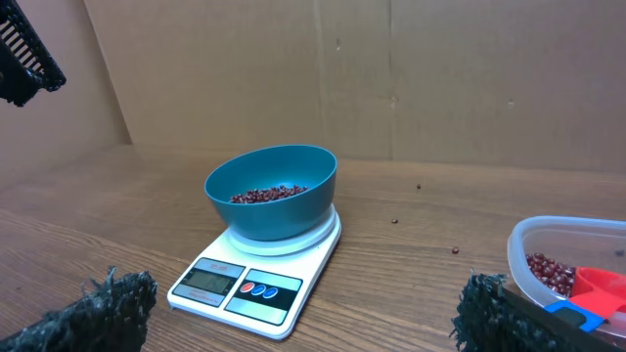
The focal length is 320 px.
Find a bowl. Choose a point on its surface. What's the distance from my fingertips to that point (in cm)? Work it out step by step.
Where the fingertips would meet: at (309, 291), depth ≈ 9.5 cm
Bowl: at (279, 216), depth ≈ 34.0 cm
Forward = object depth - fingertip depth = 34.0 - 9.5 = 24.5 cm
Right of the fingertips ≈ -3.3 cm
Down from the fingertips ≈ 1.0 cm
Total distance = √(forward² + right² + down²) = √(24.5² + (-3.3)² + 1.0²) = 24.7 cm
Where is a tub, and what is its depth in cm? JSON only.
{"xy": [561, 245], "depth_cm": 28.7}
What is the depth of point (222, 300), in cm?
33.1
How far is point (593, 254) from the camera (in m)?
0.280
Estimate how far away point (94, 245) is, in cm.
49.1
